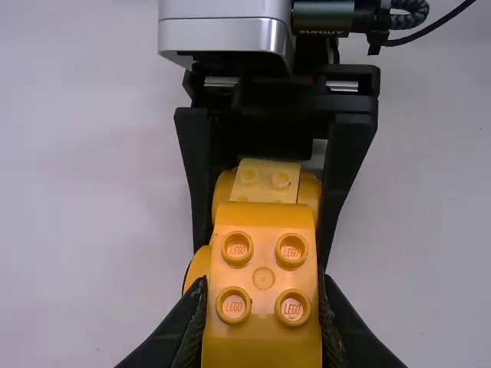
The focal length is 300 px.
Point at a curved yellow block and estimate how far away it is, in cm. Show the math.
Location: (263, 264)
Edges: (209, 284), (317, 284)
Apparent span = 317 − 209 = 108 px
Actual span ≈ 3.2 cm
Depth = focal length × actual span ÷ apparent span = 300 × 3.2 ÷ 108 = 8.9 cm
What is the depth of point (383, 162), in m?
0.208
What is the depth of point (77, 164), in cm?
21.5
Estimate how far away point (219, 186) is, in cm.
15.3
